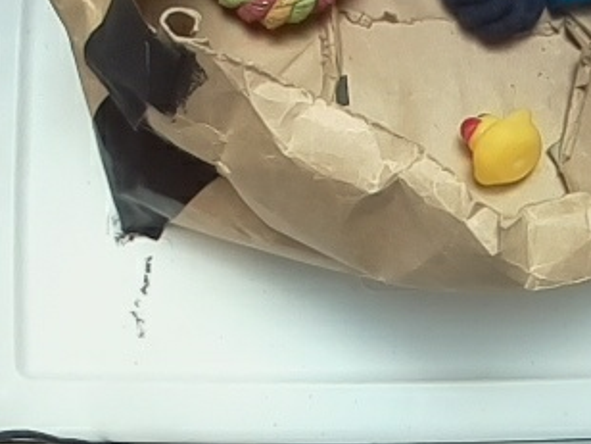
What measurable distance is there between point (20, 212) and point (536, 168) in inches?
9.32

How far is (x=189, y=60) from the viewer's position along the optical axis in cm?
19.2

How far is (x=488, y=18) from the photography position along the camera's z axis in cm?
28.7

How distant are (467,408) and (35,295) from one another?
201 mm

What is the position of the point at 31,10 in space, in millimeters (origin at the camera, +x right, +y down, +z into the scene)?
(-125, -100, 312)

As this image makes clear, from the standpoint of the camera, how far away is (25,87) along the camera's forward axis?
307 millimetres

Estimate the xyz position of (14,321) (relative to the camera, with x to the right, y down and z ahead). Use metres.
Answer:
(-0.129, 0.045, 0.290)

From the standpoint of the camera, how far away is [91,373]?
0.927 feet

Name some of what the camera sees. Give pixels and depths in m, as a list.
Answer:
- white counter (407, 346): 0.272 m

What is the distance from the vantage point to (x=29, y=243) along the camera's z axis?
0.295 meters

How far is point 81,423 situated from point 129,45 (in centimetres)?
17.2

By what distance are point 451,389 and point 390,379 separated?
27 millimetres

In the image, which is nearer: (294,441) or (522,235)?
(522,235)

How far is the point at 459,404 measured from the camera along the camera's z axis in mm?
266

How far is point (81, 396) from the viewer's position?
28.1 centimetres

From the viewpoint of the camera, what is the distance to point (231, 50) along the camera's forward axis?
306mm
